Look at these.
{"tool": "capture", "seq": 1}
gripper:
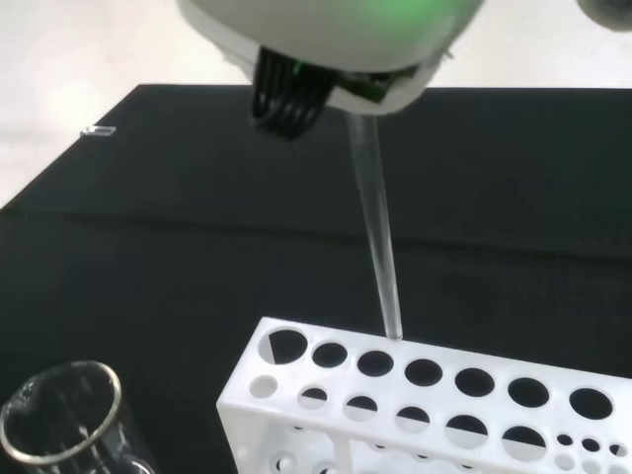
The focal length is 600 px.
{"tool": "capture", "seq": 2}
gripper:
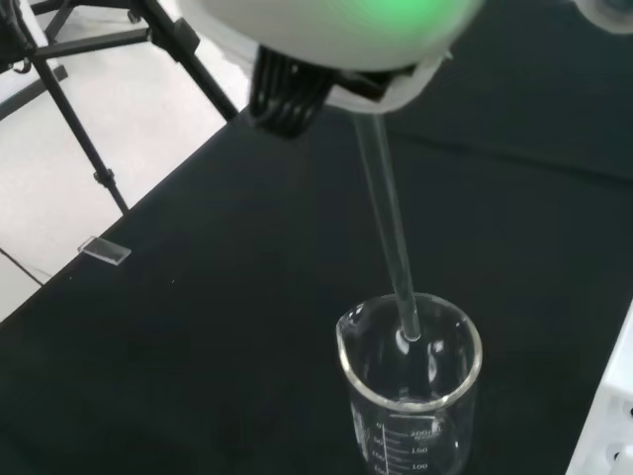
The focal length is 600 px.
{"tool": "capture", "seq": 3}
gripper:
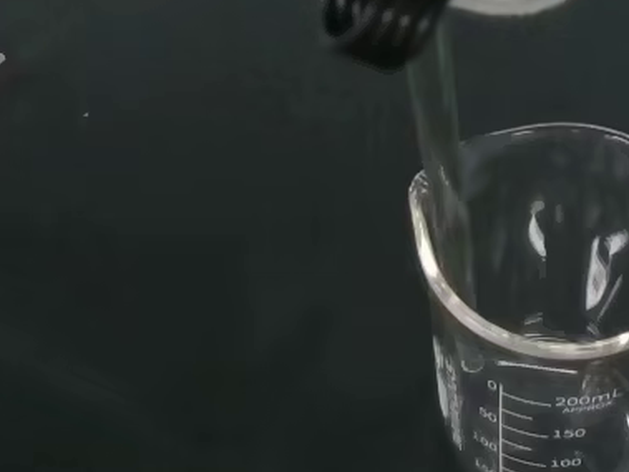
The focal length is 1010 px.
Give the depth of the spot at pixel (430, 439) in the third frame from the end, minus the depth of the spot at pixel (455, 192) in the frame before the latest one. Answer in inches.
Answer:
-7.5 inches
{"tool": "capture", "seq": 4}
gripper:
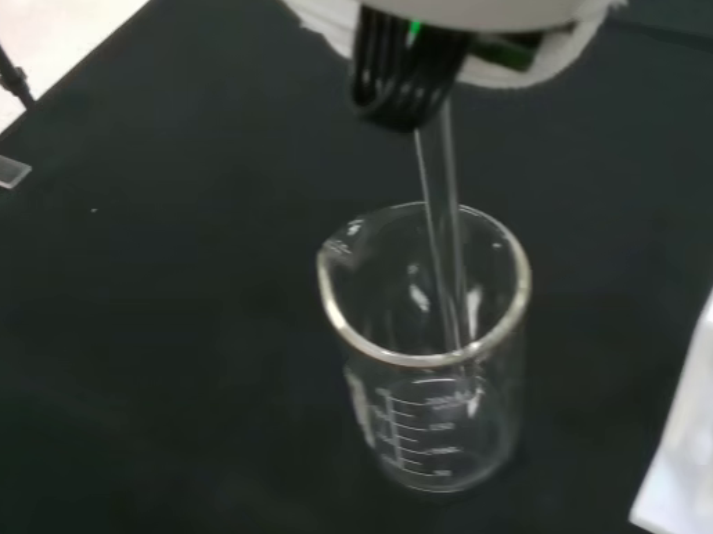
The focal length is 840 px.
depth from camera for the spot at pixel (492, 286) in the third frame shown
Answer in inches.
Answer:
About 11.1 inches
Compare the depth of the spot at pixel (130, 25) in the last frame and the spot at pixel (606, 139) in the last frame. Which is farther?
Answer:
The spot at pixel (130, 25) in the last frame
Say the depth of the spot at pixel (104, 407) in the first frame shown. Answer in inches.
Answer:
About 15.0 inches
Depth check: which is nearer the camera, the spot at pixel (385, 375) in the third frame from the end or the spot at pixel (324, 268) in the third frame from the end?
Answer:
The spot at pixel (385, 375) in the third frame from the end
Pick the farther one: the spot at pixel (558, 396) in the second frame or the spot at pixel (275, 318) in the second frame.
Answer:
The spot at pixel (275, 318) in the second frame
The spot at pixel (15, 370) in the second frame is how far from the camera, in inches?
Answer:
About 17.4 inches
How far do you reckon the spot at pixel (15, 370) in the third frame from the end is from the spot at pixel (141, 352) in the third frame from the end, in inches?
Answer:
About 3.7 inches
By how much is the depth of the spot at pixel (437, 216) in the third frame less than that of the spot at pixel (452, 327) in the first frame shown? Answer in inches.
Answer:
9.3 inches
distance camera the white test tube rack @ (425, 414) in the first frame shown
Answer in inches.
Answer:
About 13.7 inches
